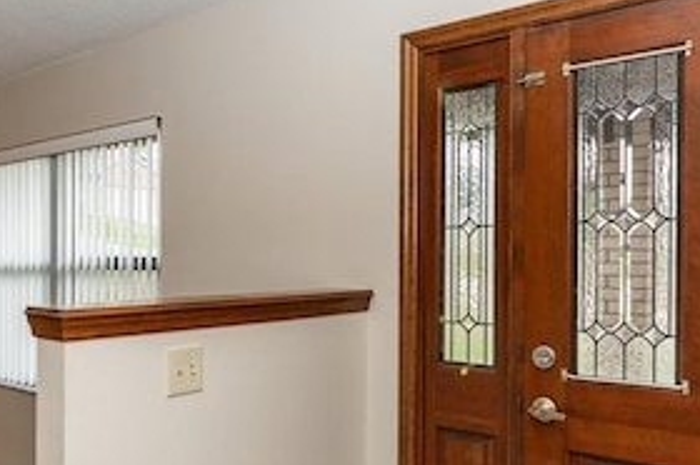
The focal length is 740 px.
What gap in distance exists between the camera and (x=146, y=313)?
176cm

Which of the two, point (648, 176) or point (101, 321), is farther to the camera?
point (648, 176)

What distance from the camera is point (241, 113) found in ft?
9.71

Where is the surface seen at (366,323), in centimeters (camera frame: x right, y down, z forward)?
(4, 32, 259)

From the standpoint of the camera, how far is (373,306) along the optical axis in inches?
102

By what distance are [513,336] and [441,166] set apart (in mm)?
593

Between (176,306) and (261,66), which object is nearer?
(176,306)

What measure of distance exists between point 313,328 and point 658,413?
3.23ft

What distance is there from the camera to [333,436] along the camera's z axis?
246 centimetres

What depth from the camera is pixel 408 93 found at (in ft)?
8.31

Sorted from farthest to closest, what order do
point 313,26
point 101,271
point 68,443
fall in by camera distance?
point 101,271 → point 313,26 → point 68,443

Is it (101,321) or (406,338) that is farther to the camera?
(406,338)

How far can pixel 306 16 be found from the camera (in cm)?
280

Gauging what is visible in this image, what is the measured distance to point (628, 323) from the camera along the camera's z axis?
2.18m

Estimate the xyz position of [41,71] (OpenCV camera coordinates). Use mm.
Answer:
(-1655, -858, 3817)

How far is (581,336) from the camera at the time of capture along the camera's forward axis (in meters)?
2.24

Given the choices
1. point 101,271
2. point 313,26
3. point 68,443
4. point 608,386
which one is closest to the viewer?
point 68,443

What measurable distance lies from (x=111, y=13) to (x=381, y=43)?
4.21ft

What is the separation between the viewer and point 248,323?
2.11 m

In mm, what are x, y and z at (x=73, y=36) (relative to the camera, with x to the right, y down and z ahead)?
(-1303, -915, 3390)

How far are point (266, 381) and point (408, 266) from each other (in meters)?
0.63

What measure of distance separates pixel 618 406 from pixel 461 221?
2.35 feet

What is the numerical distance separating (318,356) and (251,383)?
0.32m
